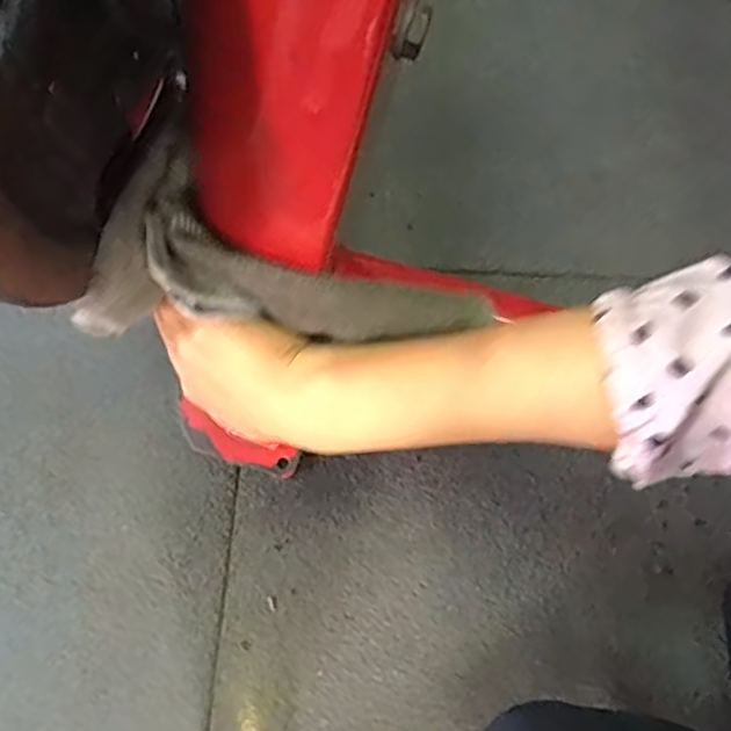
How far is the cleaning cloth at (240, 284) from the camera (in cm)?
36.4
